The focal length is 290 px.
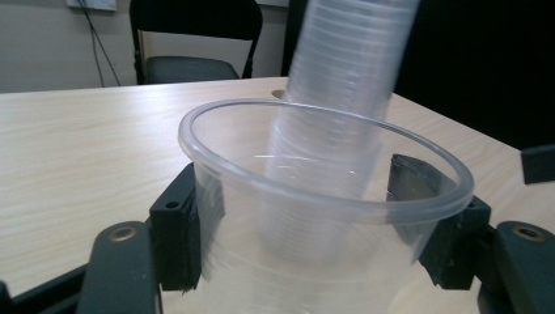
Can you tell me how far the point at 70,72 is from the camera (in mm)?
1206

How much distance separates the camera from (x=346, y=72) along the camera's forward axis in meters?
0.135

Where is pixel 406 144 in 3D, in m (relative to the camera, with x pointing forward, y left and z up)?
(0.108, -0.049, 0.005)

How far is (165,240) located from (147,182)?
0.645 ft

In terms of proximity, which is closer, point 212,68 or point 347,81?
point 347,81

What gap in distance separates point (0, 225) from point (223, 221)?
217 millimetres

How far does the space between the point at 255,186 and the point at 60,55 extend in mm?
1481

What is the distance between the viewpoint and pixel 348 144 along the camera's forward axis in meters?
0.141

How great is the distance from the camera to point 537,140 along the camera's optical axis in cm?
72.9

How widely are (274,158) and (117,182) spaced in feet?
0.538

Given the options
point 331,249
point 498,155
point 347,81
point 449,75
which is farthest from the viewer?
point 449,75

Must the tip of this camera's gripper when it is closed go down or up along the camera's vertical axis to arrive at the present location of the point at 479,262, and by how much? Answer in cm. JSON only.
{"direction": "down", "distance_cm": 1.9}

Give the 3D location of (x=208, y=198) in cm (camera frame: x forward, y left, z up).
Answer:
(6.8, 1.6, -1.0)

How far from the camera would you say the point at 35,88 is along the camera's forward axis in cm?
118.2

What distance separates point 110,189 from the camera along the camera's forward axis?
0.770 ft

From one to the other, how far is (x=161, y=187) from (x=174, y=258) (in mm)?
188

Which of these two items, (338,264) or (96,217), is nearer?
(338,264)

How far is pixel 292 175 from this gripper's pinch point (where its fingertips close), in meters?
0.042

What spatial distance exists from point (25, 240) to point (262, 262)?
204 mm

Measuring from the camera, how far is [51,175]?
23.7 cm

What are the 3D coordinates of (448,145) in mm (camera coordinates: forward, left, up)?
(408, -246, 16)

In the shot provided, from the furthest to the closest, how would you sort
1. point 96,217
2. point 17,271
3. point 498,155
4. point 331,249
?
1. point 498,155
2. point 96,217
3. point 17,271
4. point 331,249

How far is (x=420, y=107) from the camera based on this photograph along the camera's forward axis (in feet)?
1.736

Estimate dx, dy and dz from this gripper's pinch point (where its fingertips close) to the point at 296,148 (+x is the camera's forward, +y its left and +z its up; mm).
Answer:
(36, 0, 12)

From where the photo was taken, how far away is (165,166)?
0.271 m

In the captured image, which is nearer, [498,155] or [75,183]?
[75,183]

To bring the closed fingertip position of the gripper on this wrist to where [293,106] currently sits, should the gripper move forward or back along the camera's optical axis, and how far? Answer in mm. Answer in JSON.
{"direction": "forward", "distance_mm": 23}
